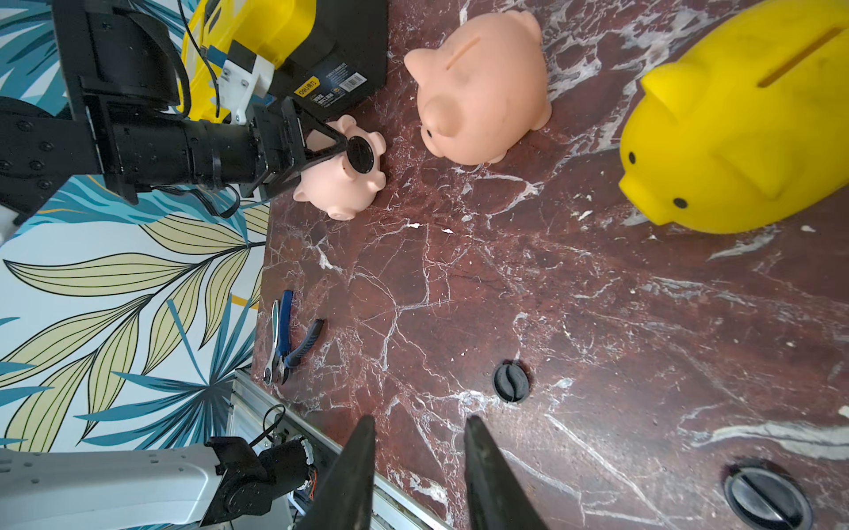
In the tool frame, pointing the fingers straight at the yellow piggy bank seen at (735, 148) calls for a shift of 14.3 cm right and 7.0 cm up.
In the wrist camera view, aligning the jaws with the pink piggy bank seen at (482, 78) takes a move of 4.8 cm right and 10.3 cm up.
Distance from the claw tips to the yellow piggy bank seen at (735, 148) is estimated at 17.8 cm.
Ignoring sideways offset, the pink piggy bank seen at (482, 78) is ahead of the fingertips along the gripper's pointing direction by 20.3 cm.
